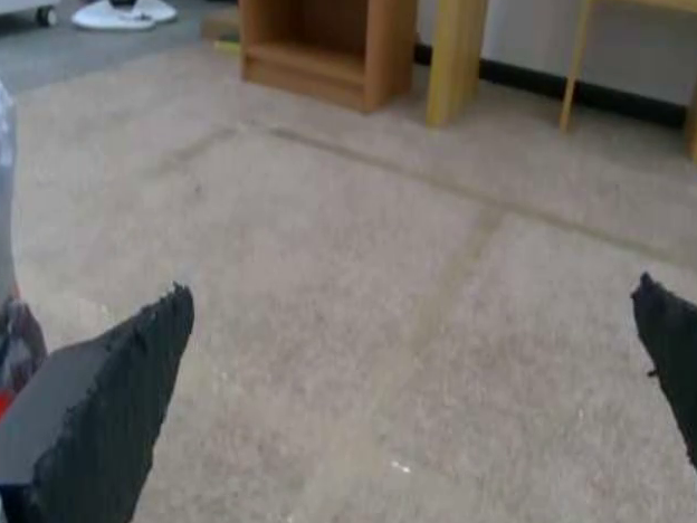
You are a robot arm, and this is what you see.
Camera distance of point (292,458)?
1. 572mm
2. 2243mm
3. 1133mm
1
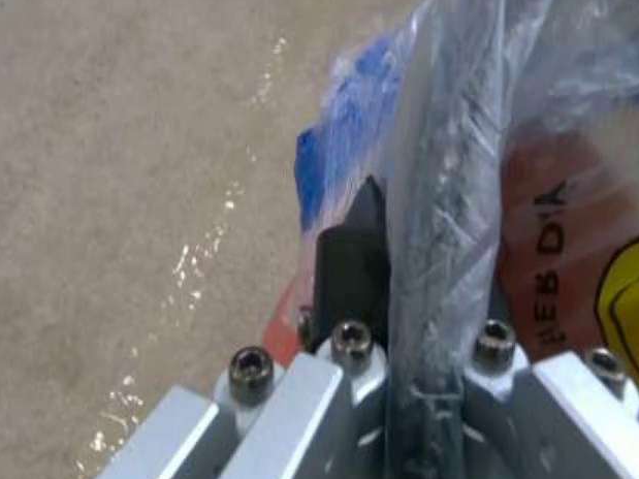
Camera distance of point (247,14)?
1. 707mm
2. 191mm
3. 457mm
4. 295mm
1
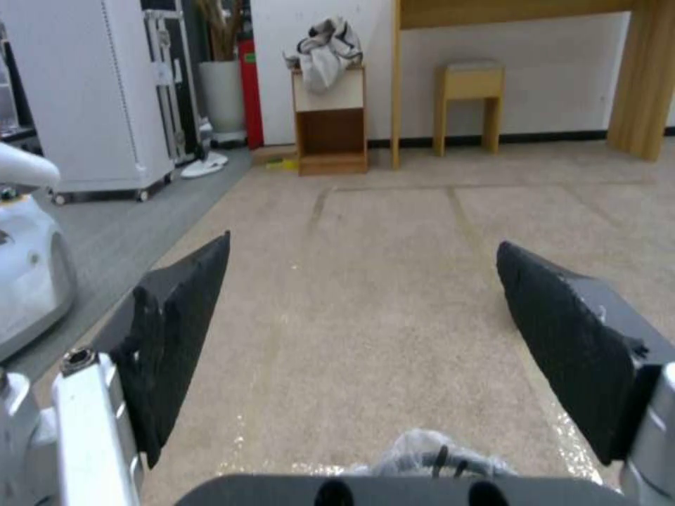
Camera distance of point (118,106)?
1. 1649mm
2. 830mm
1
